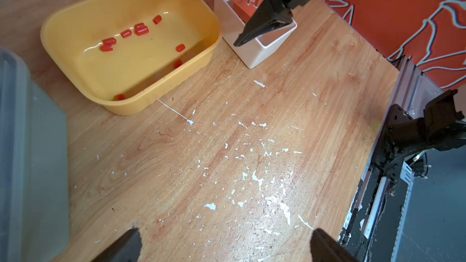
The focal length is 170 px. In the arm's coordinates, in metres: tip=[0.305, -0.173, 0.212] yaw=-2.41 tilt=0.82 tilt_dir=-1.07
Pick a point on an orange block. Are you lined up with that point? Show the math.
Orange block: at (246, 2)
Spot straight below the gripper: (193, 213)
Gap right in the image ≈ 0.088 m
Gap up in the image ≈ 0.389 m
Image right, in the arm's axes = (cos(yaw), sin(yaw)) = (cos(-2.41), sin(-2.41)) = (-0.744, -0.668)
Image up, in the arm's axes = (-sin(yaw), cos(yaw)) = (0.668, -0.744)
Move = gap right × image right + gap up × image up = 0.088 × (-0.744, -0.668) + 0.389 × (0.668, -0.744) = (0.194, -0.348) m
Goal = tip + move = (0.305, -0.173) + (0.194, -0.348) = (0.499, -0.521) m
Length of the move = √(0.194² + (-0.348)²) = 0.398 m
Lined up (within 0.02 m)? 0.398 ≥ 0.02, so no
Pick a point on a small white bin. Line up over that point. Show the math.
Small white bin: at (262, 46)
Spot straight below the gripper: (193, 213)
Gap right in the image ≈ 0.110 m
Gap up in the image ≈ 0.275 m
Image right, in the arm's axes = (cos(yaw), sin(yaw)) = (cos(-2.41), sin(-2.41)) = (-0.744, -0.668)
Image up, in the arm's axes = (-sin(yaw), cos(yaw)) = (0.668, -0.744)
Move = gap right × image right + gap up × image up = 0.110 × (-0.744, -0.668) + 0.275 × (0.668, -0.744) = (0.102, -0.278) m
Goal = tip + move = (0.305, -0.173) + (0.102, -0.278) = (0.407, -0.451) m
Length of the move = √(0.102² + (-0.278)²) = 0.296 m
Lined up to begin with (within 0.02 m)? 0.296 ≥ 0.02, so no
